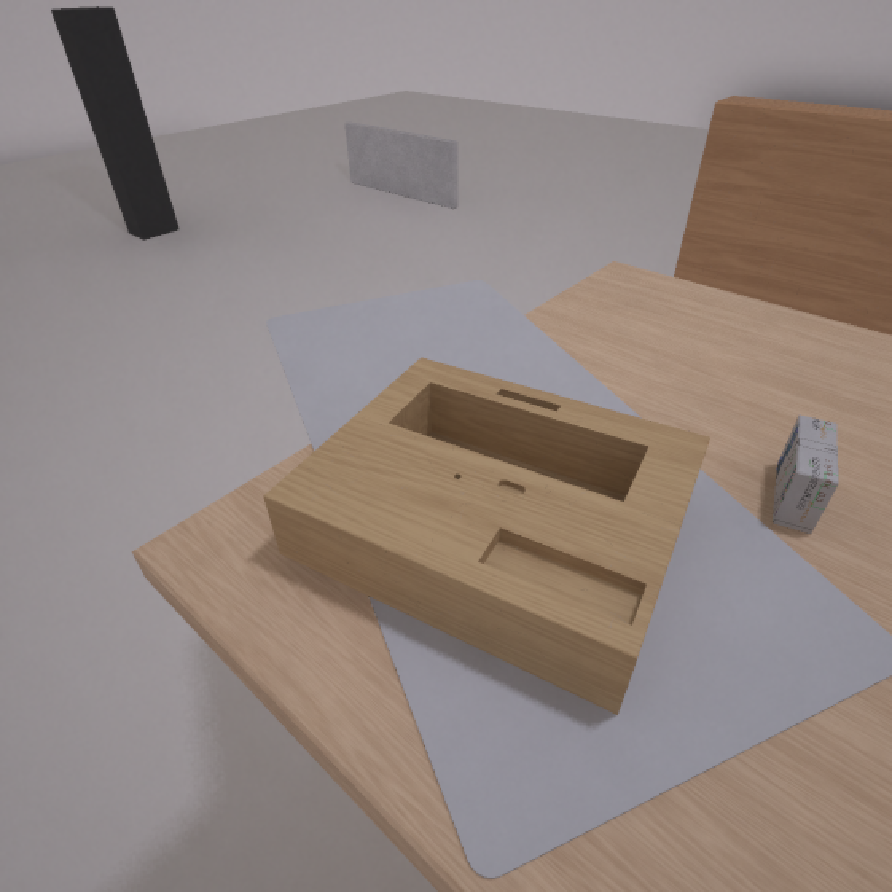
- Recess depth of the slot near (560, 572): 0.9 cm
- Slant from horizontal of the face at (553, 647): 90 deg
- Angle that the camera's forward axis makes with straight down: 51 deg
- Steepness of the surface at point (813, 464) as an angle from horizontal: 0 deg
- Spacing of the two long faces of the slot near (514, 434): 5.2 cm
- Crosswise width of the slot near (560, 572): 2.5 cm
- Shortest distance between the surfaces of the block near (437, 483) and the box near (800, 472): 4.8 cm
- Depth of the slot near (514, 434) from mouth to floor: 4.2 cm
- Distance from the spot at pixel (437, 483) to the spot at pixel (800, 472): 20.5 cm
